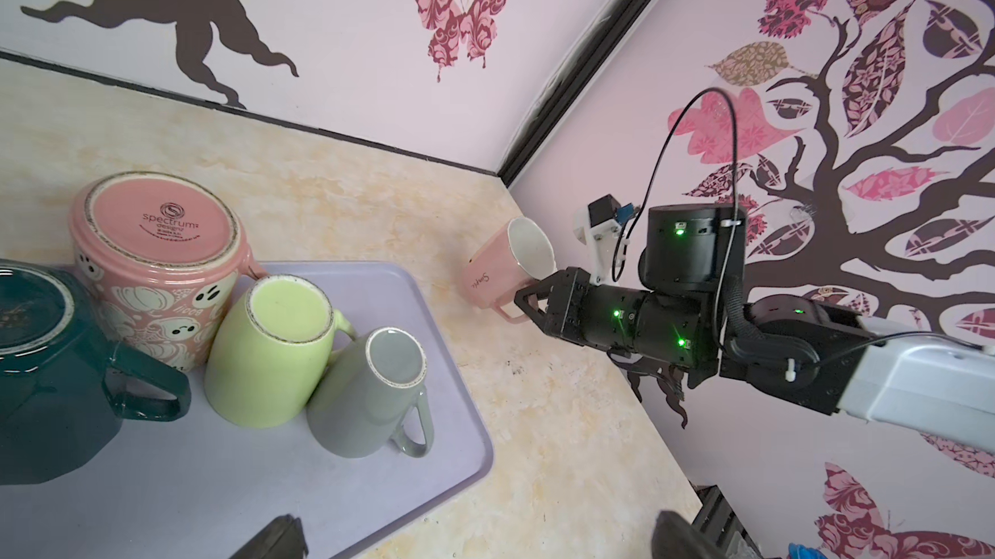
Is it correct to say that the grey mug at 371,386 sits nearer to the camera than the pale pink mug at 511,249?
yes

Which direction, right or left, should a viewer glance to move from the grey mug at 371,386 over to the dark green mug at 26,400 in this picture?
left

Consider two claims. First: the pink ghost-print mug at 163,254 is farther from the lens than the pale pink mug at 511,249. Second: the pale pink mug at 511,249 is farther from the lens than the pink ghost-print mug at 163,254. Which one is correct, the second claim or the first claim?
the second claim

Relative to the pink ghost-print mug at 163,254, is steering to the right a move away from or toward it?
away from

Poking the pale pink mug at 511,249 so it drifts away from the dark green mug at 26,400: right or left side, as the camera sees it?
left

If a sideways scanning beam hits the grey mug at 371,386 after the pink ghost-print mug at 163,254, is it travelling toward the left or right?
right

